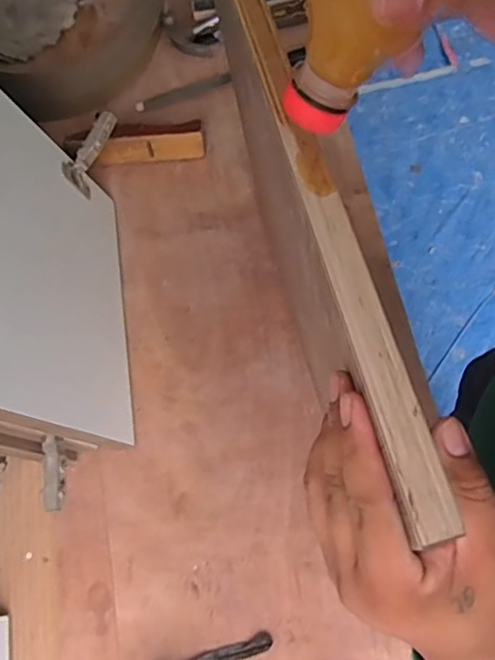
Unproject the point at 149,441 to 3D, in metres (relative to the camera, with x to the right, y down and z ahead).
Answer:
(-0.114, 0.129, 0.702)

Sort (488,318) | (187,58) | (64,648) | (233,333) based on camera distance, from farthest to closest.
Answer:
(488,318), (187,58), (233,333), (64,648)

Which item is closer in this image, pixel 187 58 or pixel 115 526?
pixel 115 526

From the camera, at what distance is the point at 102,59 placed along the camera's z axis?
2.872 ft

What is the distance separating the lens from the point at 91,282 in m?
0.738

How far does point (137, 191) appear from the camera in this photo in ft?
2.725

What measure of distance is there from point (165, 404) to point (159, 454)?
0.060m

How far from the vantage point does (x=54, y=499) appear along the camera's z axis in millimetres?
578

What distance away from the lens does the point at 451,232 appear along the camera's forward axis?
58.50 inches

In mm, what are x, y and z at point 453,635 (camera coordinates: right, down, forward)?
(90, 133, 265)

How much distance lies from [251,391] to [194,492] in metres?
0.134

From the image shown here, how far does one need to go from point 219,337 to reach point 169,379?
0.266ft

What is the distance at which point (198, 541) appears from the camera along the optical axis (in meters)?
0.662

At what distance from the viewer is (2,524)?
0.688 meters

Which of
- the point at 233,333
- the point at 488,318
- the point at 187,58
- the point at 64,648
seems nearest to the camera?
the point at 64,648

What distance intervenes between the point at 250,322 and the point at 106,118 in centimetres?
31.4

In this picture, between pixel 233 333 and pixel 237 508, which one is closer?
pixel 237 508

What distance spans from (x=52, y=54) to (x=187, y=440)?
0.644 meters

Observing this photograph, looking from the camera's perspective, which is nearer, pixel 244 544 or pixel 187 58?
pixel 244 544

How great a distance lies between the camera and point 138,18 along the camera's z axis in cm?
92.9

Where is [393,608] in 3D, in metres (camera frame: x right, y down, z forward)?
(0.061, 0.116, 0.254)

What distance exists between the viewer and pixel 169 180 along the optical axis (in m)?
0.836

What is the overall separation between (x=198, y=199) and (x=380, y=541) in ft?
2.147
